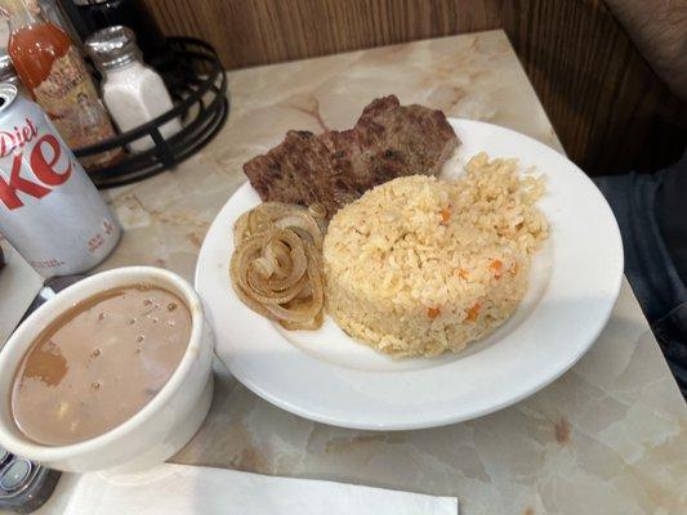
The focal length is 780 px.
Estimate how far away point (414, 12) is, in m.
0.739
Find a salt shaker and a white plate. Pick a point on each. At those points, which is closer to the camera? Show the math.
Salt shaker: at (129, 84), depth ≈ 63.7 cm
White plate: at (447, 379), depth ≈ 43.4 cm
Depths: 43.4 < 63.7
Answer: white plate
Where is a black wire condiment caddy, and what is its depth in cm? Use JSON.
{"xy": [187, 107], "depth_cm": 65.3}
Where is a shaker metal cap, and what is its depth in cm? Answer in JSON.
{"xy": [112, 46], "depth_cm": 61.5}
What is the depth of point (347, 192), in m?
0.561
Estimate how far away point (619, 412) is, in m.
0.452
